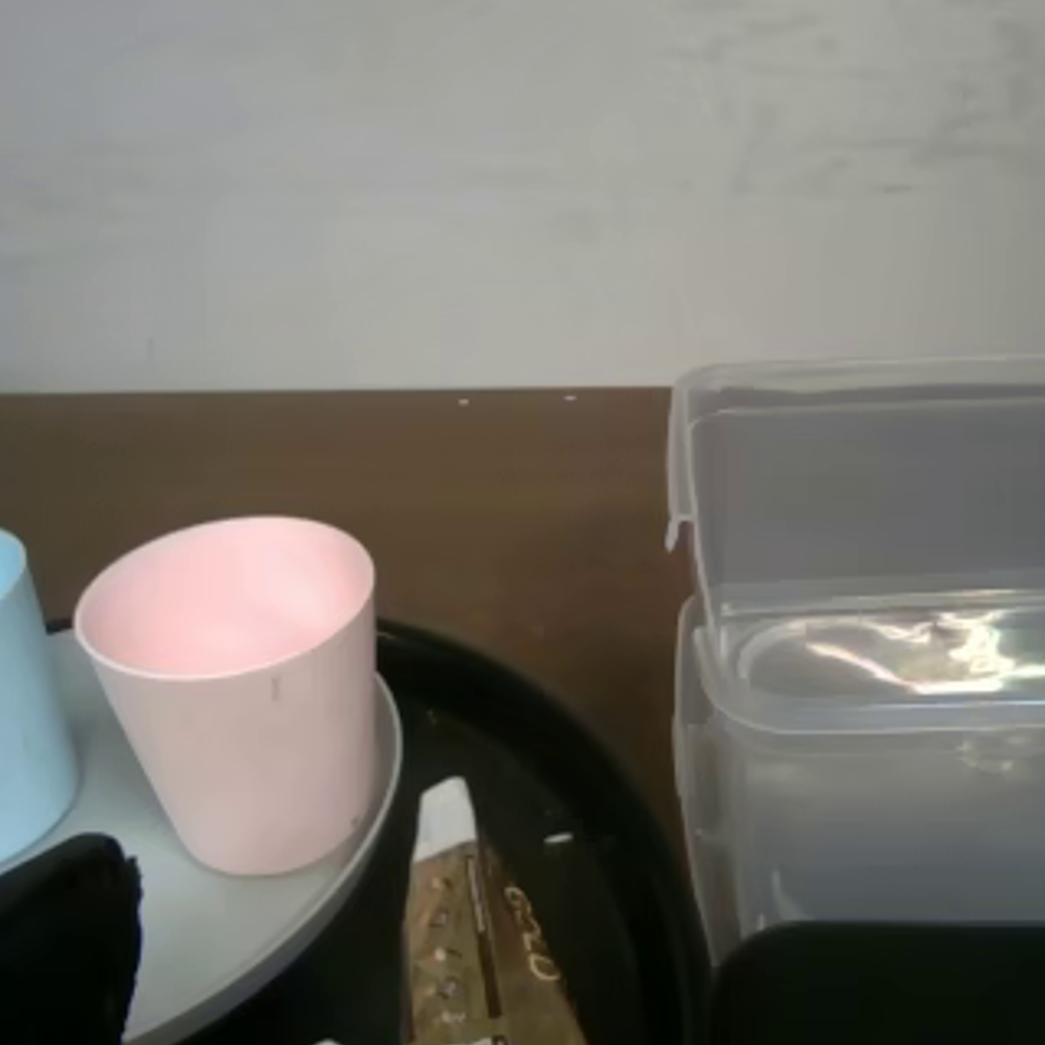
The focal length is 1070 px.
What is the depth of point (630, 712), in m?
0.375
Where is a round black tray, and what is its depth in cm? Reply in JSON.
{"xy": [571, 830], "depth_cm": 32.2}
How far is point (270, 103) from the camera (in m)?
0.574
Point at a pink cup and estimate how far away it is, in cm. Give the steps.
Position in the image: (224, 617)
Edges: (226, 522), (226, 869)
Apparent span = 869 − 522 = 347 px
Physical span ≈ 10.2 cm
Depth = focal length × physical span / apparent span = 1070 × 10.2 / 347 = 31.5 cm
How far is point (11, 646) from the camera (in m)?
0.295
